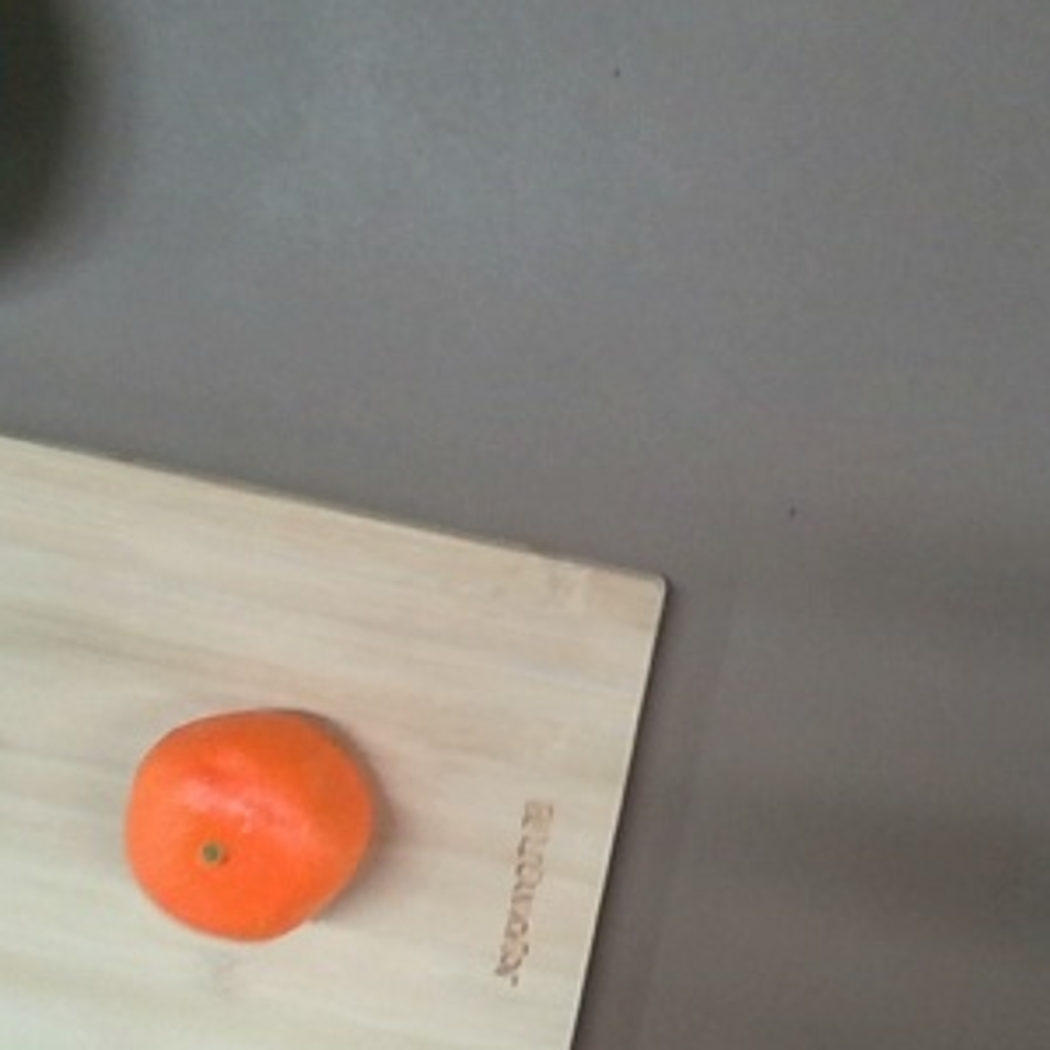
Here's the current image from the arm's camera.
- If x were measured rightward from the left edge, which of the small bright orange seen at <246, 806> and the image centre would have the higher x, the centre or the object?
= the centre
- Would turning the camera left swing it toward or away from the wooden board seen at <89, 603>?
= toward
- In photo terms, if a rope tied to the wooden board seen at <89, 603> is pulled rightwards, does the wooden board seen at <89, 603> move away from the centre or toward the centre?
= toward the centre
